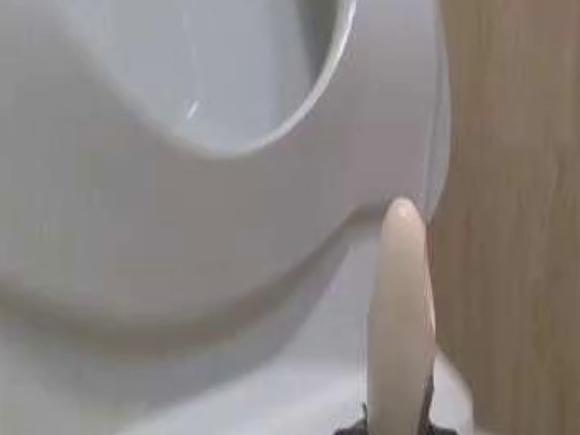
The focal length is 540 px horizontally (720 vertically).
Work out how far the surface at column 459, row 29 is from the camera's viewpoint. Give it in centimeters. ~69.5 cm
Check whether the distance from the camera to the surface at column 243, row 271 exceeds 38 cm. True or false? false
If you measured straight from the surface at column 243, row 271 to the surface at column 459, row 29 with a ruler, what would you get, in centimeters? ~52.0 cm
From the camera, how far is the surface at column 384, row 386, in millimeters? ~177 mm
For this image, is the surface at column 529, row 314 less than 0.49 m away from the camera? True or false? false
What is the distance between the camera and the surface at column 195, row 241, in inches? ~10.4 in
